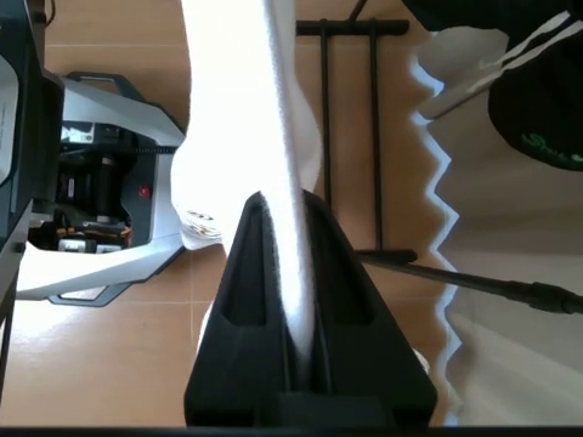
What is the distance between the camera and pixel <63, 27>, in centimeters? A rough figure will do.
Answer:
114
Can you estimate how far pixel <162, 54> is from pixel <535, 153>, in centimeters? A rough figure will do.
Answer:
105
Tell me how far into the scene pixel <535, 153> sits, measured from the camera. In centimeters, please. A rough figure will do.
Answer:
82
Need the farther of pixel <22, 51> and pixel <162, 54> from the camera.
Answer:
pixel <162, 54>
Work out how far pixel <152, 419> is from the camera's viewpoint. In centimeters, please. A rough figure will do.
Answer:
120
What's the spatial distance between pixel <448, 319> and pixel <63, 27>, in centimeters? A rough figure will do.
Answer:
154
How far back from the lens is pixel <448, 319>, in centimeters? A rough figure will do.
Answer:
131
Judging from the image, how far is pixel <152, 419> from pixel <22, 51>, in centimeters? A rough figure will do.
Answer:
120
